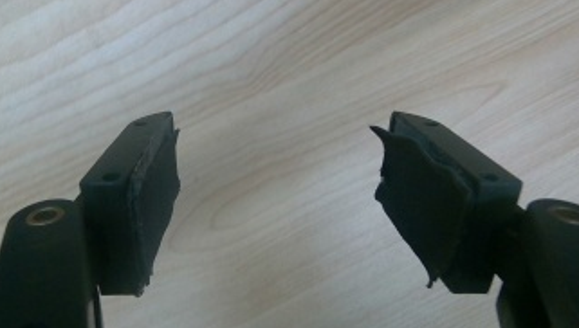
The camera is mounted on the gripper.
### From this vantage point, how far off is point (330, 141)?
Roughly 18.7 centimeters

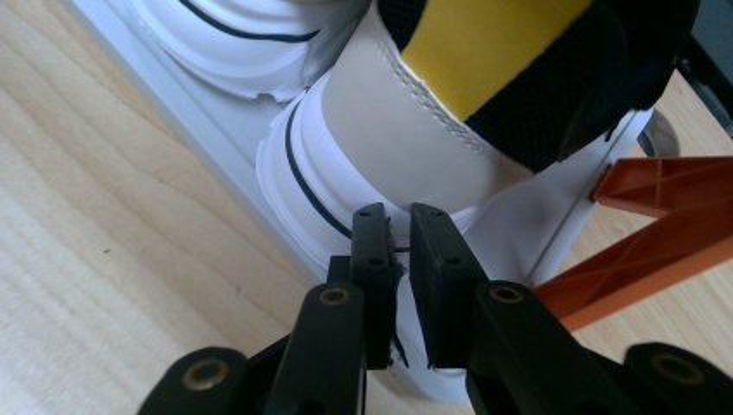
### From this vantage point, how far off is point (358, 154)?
Roughly 10.2 centimeters

